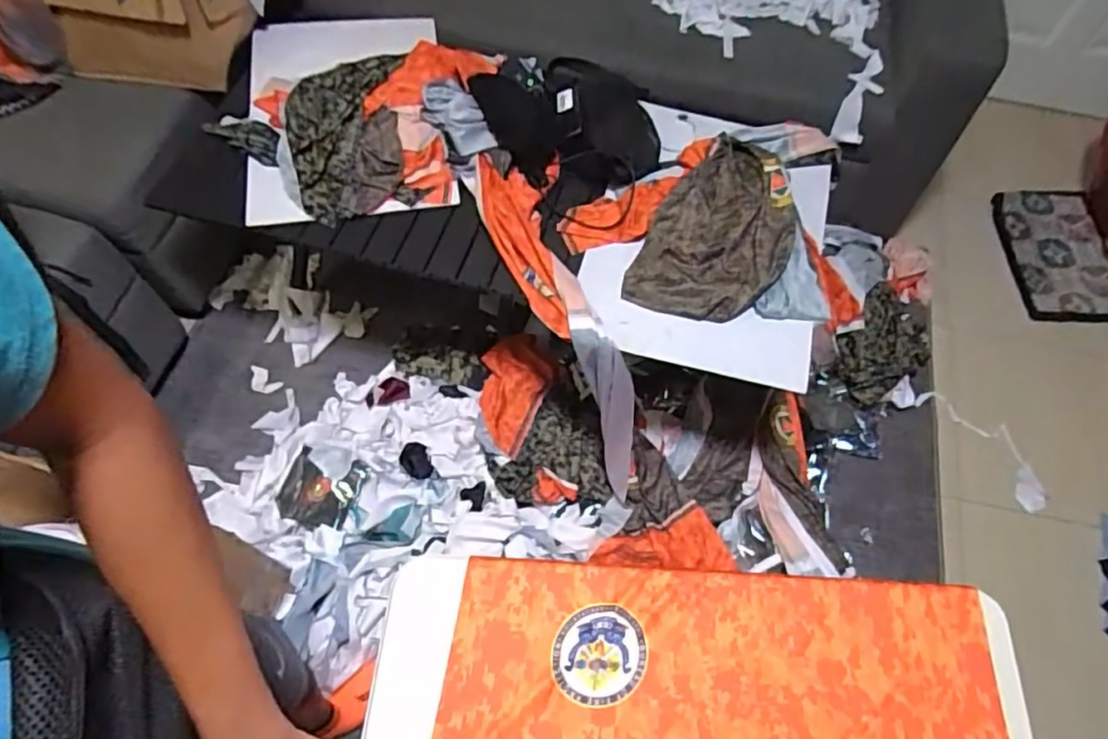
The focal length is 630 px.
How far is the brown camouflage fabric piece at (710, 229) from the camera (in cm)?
114.4
